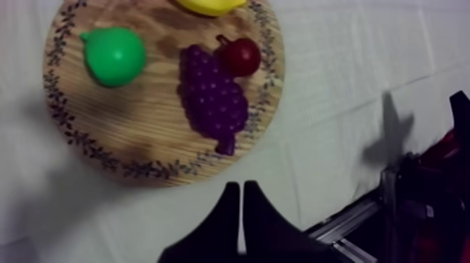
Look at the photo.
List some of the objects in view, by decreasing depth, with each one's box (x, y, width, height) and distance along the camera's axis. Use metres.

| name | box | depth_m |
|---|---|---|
| round wooden board | [43, 0, 242, 186] | 0.327 |
| red cherry | [217, 35, 45, 42] | 0.312 |
| purple grape bunch | [180, 45, 68, 110] | 0.302 |
| green toy fruit | [80, 27, 66, 60] | 0.254 |

